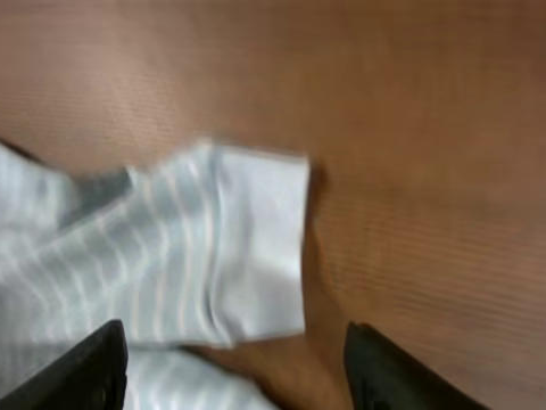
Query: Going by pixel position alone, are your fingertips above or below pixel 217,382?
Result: Above.
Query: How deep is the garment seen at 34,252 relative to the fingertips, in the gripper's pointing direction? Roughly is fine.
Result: 3 in.
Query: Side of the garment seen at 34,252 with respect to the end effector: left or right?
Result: Left.
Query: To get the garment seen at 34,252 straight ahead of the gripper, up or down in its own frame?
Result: Down.
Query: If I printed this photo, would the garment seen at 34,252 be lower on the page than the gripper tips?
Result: No.
